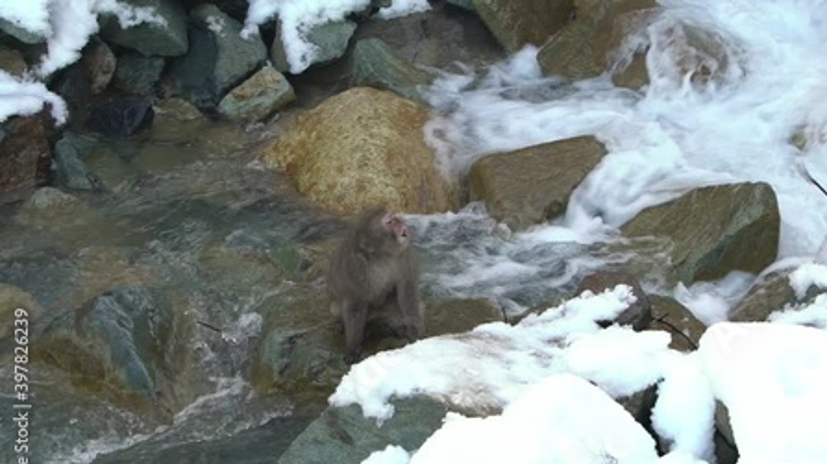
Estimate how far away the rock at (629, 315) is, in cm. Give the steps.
Endpoints: (586, 275), (649, 324)
Actual span ≈ 36.2 cm
Apparent span = sqrt((649 - 586)^2 + (324 - 275)^2) = 80 px
Focal length ≈ 1080 px
Distance from the camera = focal length * actual span / apparent span = 1080 * 36.2 / 80 = 488.7 cm
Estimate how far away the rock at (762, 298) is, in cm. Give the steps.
Endpoints: (728, 319), (790, 282)
Actual span ≈ 39.4 cm
Apparent span = sqrt((790 - 728)^2 + (319 - 282)^2) = 72 px
Distance from the camera = focal length * actual span / apparent span = 1080 * 39.4 / 72 = 591.0 cm
